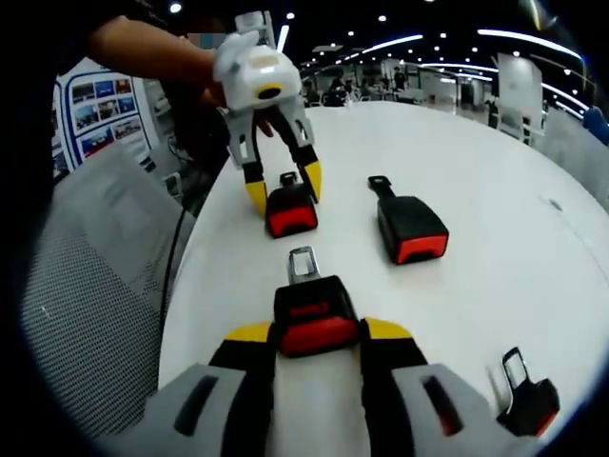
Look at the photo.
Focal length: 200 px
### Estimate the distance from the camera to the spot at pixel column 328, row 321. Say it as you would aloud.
ten centimetres

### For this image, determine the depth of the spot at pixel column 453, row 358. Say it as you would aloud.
nine centimetres

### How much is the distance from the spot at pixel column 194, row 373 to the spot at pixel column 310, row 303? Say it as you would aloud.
eight centimetres

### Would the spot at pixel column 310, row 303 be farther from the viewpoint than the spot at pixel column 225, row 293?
no

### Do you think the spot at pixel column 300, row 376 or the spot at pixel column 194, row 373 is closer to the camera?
the spot at pixel column 194, row 373

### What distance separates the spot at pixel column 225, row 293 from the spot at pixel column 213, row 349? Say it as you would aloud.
five centimetres

